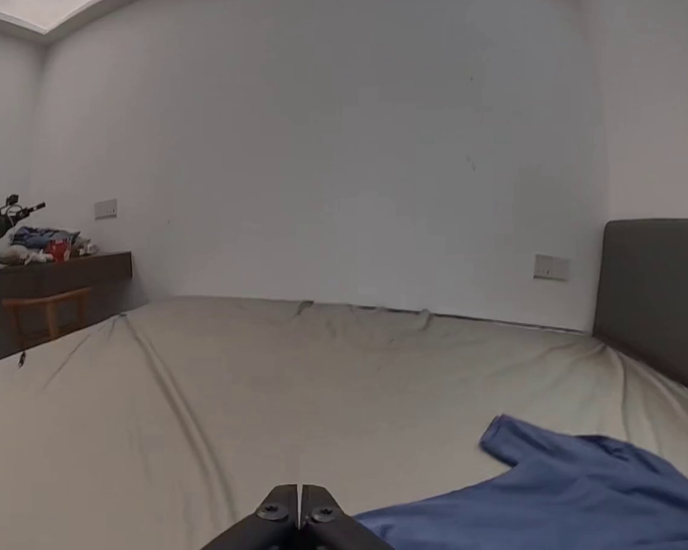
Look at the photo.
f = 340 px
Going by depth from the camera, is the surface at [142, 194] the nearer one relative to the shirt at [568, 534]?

nope

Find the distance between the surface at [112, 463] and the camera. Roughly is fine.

0.34 meters

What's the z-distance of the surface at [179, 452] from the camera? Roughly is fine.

0.39 meters

